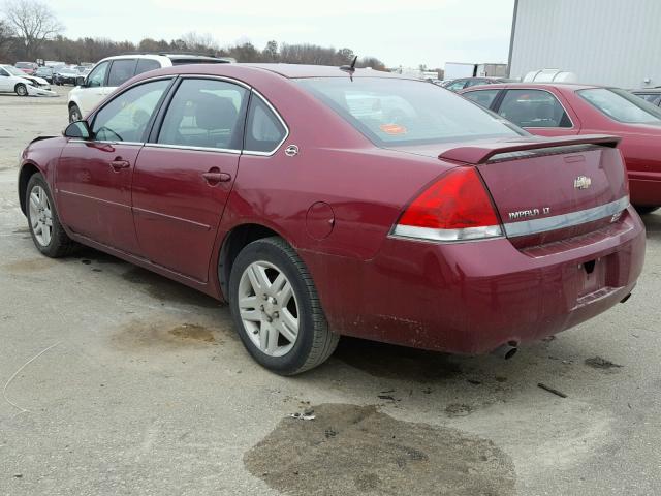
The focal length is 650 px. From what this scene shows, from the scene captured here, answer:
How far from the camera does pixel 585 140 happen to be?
10.2 feet

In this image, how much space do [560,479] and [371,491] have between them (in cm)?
73

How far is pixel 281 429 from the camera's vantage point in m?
2.85

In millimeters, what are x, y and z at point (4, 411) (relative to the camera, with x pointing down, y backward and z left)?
(737, -2949, 1467)

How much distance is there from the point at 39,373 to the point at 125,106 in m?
2.05

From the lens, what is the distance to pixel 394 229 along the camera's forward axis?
2.72m

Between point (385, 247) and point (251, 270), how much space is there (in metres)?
0.90

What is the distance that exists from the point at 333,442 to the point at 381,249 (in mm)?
834

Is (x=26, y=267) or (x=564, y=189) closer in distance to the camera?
(x=564, y=189)

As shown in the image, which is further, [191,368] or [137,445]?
[191,368]

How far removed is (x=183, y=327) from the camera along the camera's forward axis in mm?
4023

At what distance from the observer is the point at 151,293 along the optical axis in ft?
15.2

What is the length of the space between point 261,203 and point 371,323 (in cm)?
83

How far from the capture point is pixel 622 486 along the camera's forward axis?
2.46 m

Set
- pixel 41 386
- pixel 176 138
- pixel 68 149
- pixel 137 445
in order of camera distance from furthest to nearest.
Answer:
pixel 68 149 → pixel 176 138 → pixel 41 386 → pixel 137 445

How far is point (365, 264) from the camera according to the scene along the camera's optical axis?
111 inches

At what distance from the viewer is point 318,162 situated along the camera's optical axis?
120 inches

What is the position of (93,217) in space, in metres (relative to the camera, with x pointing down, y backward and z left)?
(-0.21, -4.61, 1.67)

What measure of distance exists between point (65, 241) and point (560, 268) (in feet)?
13.0

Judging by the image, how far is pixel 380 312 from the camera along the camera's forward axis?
283 cm

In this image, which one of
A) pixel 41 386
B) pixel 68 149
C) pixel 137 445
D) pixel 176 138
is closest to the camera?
pixel 137 445

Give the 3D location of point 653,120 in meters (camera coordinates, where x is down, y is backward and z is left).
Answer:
(-1.30, -6.70, -3.30)
